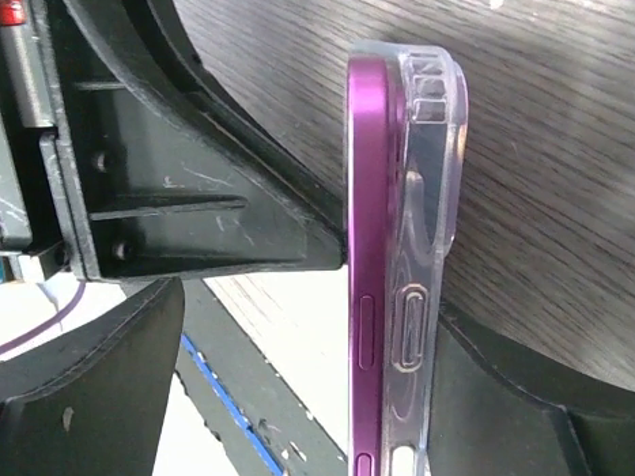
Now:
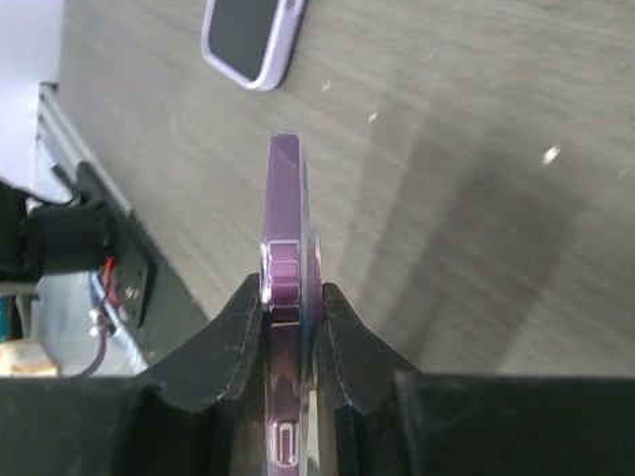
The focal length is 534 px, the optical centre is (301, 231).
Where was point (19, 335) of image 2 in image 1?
[12, 277]
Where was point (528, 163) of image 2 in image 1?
[471, 12]
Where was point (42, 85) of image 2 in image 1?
out of view
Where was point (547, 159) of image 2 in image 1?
[494, 2]
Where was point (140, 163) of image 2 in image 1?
hidden
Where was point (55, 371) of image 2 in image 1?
[52, 308]
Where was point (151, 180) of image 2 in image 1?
hidden
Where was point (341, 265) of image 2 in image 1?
hidden
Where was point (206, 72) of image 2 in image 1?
out of view
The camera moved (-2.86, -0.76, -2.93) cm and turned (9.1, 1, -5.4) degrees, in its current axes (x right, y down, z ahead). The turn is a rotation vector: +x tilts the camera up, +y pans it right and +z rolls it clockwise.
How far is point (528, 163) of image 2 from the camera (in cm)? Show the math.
Same point in image 1: (471, 12)
Lens distortion: small
Corrected for the turn = (471, 12) rotated by (-9.1, -1, 5.4) degrees = (468, 122)
Shift in x = 468 − 528 = -60 px
Pixels from centre = 468 − 301 = 167 px
Depth = (focal length × move right − pixels from centre × move ahead) / shift = (534 × (-2.86) − 167 × (-2.93)) / (-60) = (-1527.24 − (-489.31)) / (-60) = -1037.93 / (-60) = 17.3 cm
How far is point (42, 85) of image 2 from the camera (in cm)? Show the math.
Same point in image 1: out of view, so can't triangulate
Estimated depth ≈ 67.9 cm
